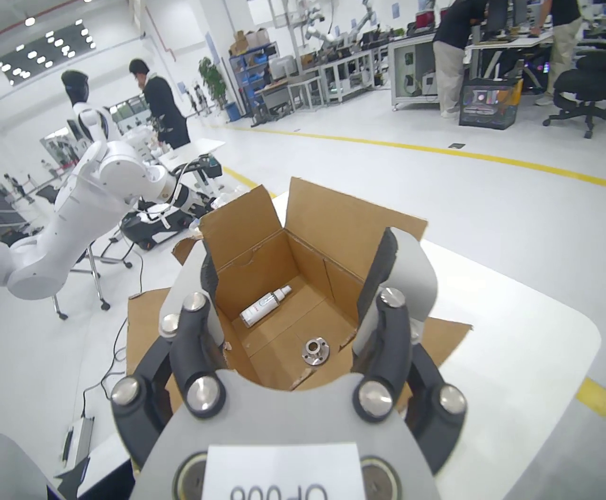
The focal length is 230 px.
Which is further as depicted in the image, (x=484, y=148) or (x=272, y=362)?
(x=484, y=148)

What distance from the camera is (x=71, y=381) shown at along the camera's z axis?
128.8cm

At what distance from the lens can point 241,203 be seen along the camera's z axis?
0.479 metres

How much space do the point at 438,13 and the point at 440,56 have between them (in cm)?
105.5

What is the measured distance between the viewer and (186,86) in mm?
6091

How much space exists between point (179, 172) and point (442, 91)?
10.113 feet

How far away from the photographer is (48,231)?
0.385 m

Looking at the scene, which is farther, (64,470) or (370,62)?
(370,62)

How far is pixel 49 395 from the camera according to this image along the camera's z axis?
4.085 feet

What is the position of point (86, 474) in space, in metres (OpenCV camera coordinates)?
(-0.635, 0.715, 0.609)

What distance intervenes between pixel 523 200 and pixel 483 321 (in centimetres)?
150.3

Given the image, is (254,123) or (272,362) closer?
(272,362)

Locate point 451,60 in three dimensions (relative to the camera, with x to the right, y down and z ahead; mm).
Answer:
(1653, -1903, 2176)

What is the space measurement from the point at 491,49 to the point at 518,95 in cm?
57.3

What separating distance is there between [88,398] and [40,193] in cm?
404.2

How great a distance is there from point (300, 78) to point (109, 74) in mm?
4691

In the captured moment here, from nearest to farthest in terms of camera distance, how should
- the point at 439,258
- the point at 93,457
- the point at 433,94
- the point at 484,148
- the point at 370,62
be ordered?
the point at 439,258
the point at 93,457
the point at 484,148
the point at 433,94
the point at 370,62

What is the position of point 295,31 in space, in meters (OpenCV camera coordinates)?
(0.050, -5.174, 5.271)

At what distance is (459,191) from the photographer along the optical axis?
61.97 inches

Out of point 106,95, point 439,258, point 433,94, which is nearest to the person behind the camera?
point 439,258

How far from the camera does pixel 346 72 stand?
446.7 centimetres

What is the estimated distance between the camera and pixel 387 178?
1975 mm

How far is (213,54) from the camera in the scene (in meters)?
5.560
